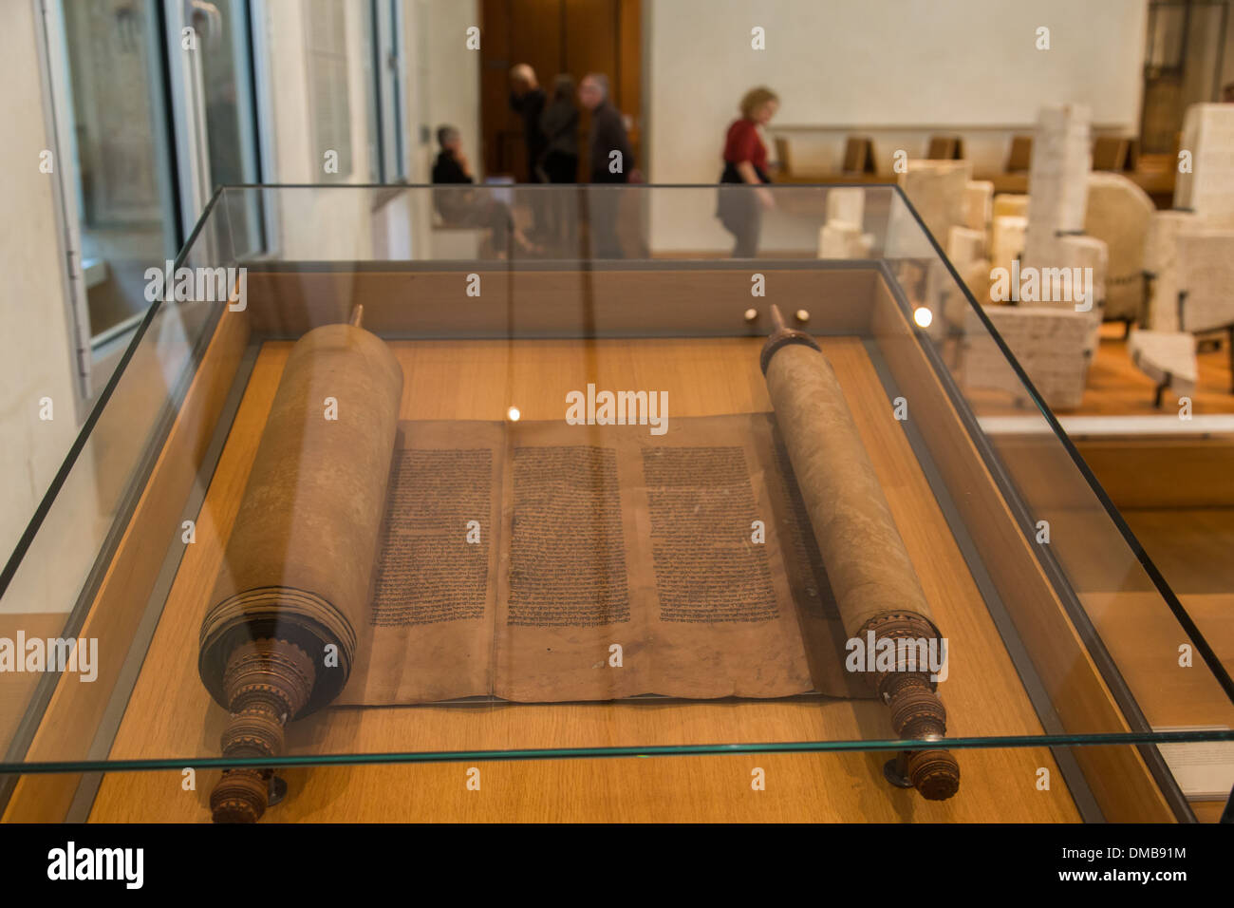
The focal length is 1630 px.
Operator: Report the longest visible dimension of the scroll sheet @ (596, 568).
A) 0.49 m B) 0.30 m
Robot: A
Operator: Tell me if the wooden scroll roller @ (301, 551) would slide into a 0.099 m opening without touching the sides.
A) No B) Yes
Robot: A
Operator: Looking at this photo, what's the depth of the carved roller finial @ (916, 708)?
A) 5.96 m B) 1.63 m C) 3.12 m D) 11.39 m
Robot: B
